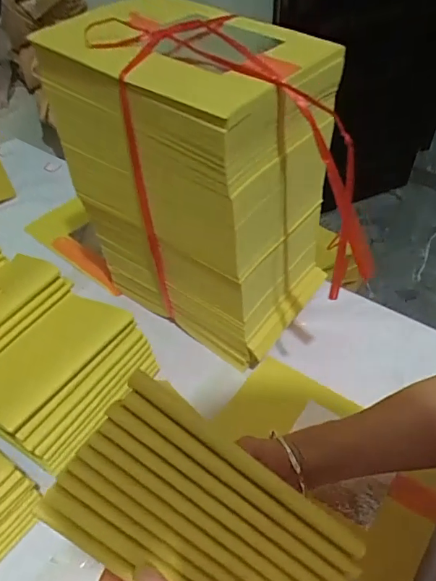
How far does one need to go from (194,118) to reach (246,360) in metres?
0.296

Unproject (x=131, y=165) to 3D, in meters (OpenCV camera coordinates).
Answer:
(-0.079, -0.115, 0.434)

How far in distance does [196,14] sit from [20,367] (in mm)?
388

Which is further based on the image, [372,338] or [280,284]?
[372,338]

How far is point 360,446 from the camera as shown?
1.219 ft

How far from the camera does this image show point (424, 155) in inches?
98.69

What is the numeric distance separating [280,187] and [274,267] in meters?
0.103

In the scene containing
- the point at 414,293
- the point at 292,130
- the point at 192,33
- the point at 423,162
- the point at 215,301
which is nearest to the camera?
the point at 192,33

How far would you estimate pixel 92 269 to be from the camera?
0.692m

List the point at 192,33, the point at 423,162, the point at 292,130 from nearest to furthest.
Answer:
1. the point at 192,33
2. the point at 292,130
3. the point at 423,162

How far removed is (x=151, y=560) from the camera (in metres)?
0.241

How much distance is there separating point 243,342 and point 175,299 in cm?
10.1

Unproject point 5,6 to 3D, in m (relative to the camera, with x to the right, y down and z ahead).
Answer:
(-0.385, -0.513, 0.878)

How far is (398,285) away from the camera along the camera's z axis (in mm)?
1863

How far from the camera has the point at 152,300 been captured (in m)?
0.611

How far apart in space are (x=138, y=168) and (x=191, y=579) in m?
0.331

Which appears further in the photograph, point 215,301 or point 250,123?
point 215,301

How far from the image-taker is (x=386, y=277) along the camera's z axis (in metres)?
1.872

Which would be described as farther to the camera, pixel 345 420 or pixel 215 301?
pixel 215 301

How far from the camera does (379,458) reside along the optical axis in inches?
14.45

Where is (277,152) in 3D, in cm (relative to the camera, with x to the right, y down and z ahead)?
(5.1, -11.8, 40.1)

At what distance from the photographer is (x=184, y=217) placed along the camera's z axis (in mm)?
429
